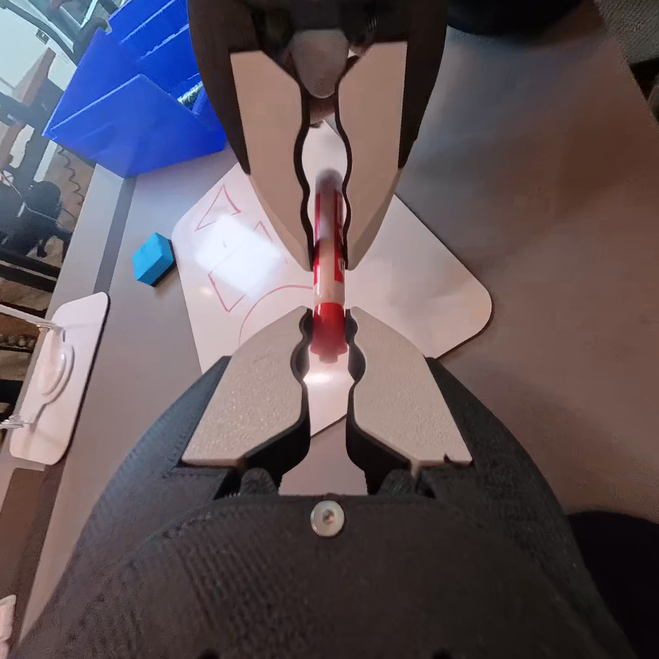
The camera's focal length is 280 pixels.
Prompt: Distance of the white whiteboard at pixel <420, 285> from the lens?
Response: The depth is 192 mm.

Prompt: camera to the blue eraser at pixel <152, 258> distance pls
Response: 327 mm or so.

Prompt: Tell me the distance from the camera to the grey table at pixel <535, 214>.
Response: Depth: 171 mm.

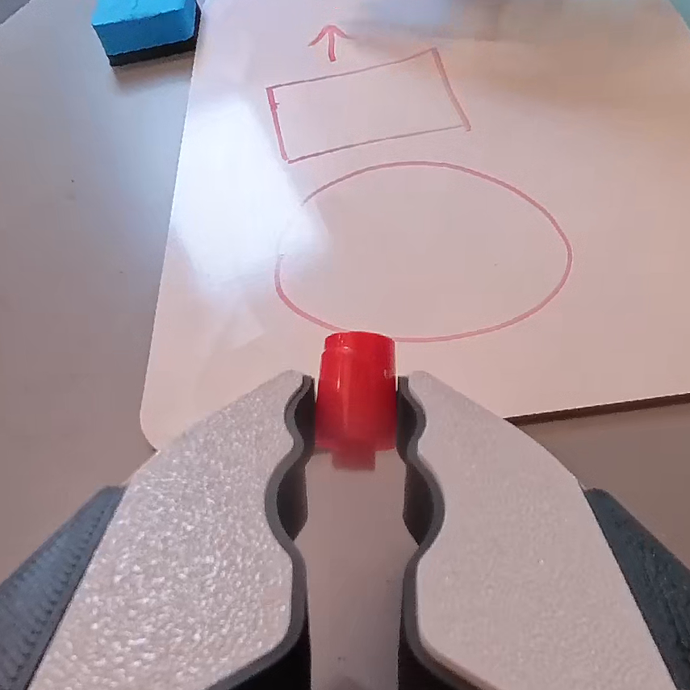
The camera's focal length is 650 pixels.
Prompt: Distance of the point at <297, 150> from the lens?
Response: The depth is 297 mm.

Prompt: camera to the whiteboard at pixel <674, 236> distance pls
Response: 227 mm or so.

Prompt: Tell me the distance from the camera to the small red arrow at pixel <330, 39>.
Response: Depth: 354 mm.

